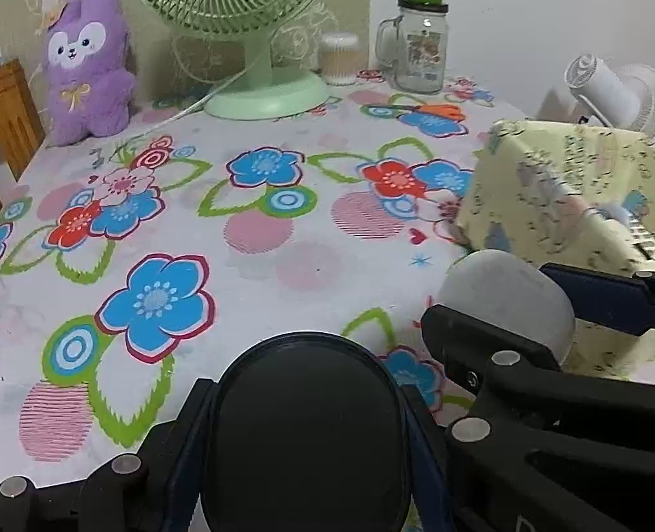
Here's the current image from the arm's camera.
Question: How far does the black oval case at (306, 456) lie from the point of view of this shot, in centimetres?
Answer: 9 centimetres

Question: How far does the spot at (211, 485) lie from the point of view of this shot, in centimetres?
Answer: 9 centimetres

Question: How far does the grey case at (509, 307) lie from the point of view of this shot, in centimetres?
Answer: 13 centimetres

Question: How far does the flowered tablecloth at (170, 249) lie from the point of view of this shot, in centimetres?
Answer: 28 centimetres

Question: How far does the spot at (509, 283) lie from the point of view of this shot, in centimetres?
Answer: 13 centimetres

